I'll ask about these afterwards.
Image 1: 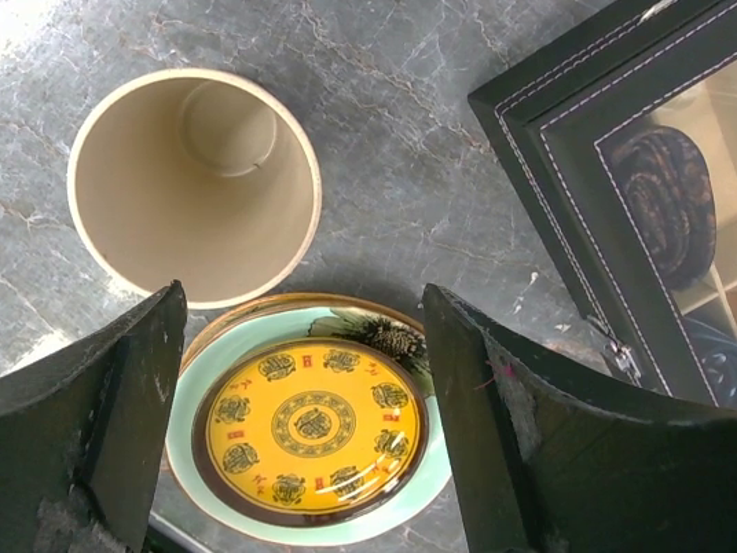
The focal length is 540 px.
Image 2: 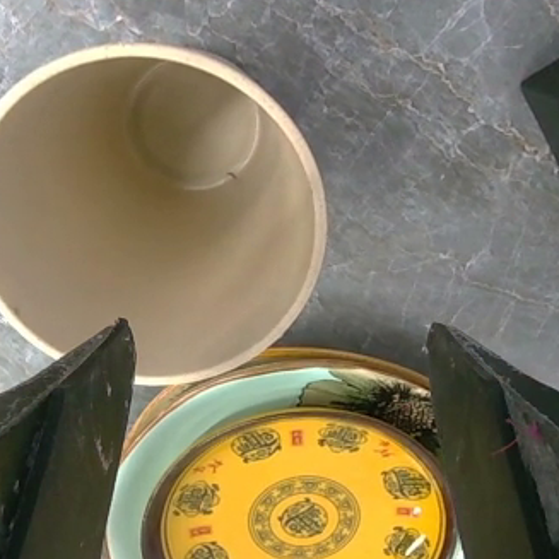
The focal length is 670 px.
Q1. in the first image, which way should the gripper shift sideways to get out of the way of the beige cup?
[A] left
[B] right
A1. [B] right

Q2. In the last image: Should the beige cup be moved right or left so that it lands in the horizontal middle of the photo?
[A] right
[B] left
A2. [A] right

